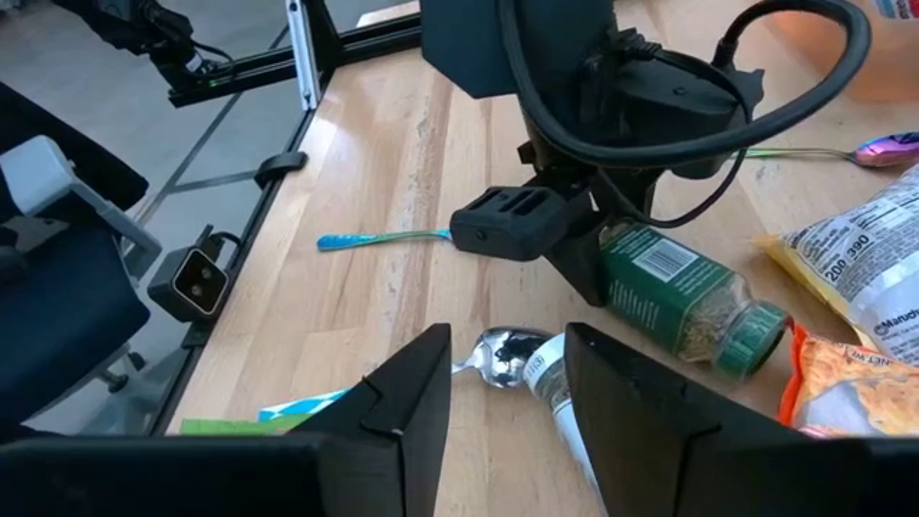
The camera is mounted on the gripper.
The gap from the gripper tips to the silver spoon at [503, 354] is around 171 millimetres.
